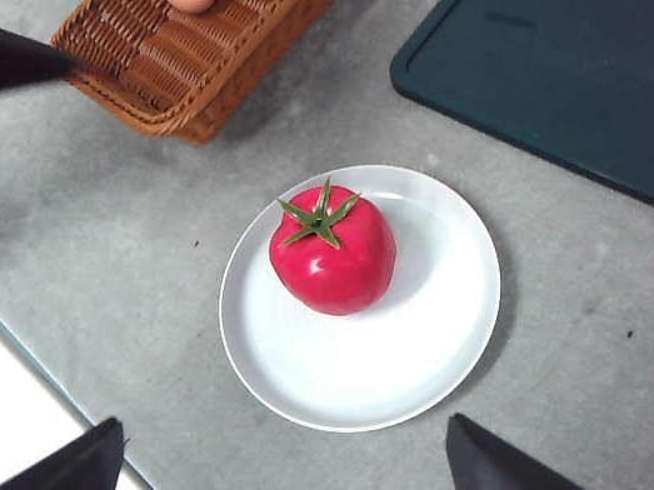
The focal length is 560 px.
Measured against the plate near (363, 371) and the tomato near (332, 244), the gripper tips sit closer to the tomato.
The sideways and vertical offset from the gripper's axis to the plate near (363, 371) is 5.0 cm to the right and 10.3 cm down.
